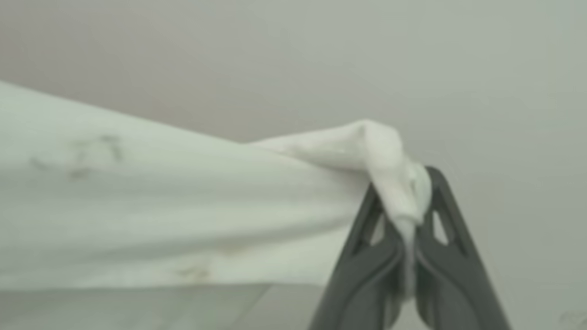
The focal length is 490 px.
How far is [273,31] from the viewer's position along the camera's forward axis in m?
0.32

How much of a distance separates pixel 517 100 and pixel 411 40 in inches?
3.55

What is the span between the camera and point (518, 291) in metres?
0.41

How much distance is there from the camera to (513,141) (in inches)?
13.48

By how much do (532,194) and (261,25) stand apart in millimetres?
241

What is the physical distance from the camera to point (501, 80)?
32.2 cm

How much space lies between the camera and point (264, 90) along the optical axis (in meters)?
0.34

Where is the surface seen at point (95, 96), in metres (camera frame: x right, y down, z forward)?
(-0.128, -0.046, 0.358)

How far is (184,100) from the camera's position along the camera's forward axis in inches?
13.89

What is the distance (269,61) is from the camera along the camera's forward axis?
0.33m

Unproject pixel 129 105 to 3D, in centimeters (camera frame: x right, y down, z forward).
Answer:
(-10.7, -4.1, 35.9)

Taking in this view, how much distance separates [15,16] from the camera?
0.34 meters

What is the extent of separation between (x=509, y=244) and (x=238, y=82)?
0.25m

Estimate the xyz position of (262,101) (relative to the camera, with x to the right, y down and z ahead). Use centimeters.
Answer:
(-2.0, -4.4, 34.9)

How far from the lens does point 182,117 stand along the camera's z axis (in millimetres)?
359

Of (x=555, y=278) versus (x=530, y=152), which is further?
(x=555, y=278)

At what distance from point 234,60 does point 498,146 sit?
198mm

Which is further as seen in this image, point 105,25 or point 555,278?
point 555,278

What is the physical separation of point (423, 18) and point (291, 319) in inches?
10.93

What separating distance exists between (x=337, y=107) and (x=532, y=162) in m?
0.16
